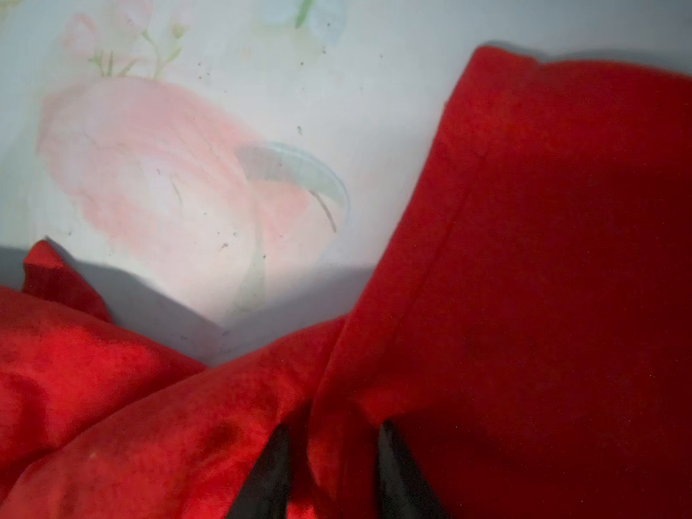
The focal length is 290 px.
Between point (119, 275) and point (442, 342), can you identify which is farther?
point (119, 275)

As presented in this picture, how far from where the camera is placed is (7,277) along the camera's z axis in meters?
0.15

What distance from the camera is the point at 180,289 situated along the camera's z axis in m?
0.12

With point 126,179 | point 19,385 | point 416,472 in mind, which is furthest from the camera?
point 126,179

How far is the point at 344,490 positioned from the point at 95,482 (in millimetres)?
81

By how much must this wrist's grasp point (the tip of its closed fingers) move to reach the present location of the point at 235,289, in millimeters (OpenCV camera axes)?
(-40, -41, 25)

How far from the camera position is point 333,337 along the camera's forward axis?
9.3 centimetres

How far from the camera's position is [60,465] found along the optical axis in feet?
0.30

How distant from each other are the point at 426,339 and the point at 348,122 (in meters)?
0.08

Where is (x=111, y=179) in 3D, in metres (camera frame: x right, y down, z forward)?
(-0.116, -0.037, 0.136)

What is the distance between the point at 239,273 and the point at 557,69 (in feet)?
0.41

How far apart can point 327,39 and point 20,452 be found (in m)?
0.19

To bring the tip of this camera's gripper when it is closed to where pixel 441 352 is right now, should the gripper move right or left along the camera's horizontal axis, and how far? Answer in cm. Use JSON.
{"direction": "right", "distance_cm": 3.4}

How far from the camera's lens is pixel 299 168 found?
11.5 cm

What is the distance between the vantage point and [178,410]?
0.290 feet

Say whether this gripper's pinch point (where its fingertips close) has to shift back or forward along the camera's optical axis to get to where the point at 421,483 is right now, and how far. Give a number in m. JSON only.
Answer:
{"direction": "back", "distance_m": 0.025}

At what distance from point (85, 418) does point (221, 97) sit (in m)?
0.13

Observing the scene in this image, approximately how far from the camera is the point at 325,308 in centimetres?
11.0

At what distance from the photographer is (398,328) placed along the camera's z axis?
0.09m

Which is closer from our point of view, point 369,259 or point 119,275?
point 369,259

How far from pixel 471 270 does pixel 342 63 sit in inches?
3.36

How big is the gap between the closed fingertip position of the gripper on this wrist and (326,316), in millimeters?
36

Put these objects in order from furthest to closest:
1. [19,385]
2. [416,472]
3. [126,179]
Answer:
[126,179] > [19,385] > [416,472]

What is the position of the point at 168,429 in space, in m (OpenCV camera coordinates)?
(-0.056, 0.050, 0.086)

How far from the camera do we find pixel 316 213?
11.2cm

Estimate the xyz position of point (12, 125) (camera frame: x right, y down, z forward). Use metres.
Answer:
(-0.192, -0.072, 0.154)
